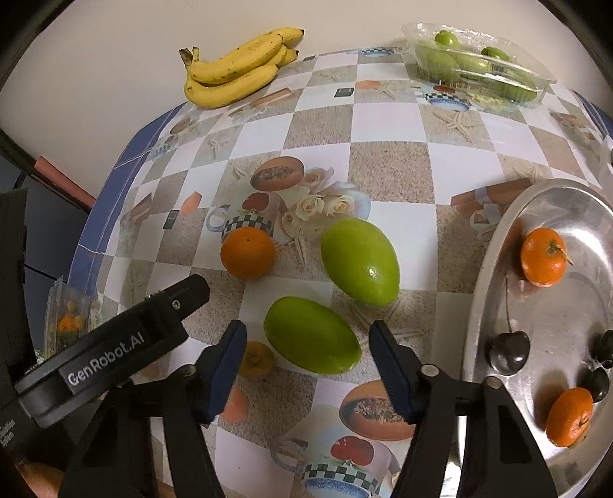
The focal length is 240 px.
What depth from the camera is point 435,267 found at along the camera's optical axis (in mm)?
132

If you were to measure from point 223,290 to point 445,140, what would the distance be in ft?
0.74

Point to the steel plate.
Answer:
(495, 269)

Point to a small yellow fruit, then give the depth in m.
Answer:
[256, 359], 0.127 m

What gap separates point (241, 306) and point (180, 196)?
16.9 centimetres

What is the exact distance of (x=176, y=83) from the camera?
0.37 meters

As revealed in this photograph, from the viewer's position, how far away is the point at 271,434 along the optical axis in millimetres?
121

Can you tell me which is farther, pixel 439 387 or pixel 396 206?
pixel 396 206

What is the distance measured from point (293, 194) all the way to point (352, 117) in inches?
4.07

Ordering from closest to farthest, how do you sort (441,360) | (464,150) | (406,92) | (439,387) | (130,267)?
1. (439,387)
2. (441,360)
3. (464,150)
4. (406,92)
5. (130,267)

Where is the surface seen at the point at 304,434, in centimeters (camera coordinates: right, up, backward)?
(-0.1, -11.7, -11.6)

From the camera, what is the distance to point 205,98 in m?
0.30

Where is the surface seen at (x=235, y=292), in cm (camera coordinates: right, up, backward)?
(-5.5, -3.4, -17.4)

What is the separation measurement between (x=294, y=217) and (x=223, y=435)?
0.18 m

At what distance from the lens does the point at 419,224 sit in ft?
0.48

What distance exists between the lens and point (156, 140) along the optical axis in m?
0.38

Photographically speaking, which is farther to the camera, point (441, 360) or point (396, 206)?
point (396, 206)

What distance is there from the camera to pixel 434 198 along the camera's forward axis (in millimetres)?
149

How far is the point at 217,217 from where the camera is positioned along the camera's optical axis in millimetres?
211
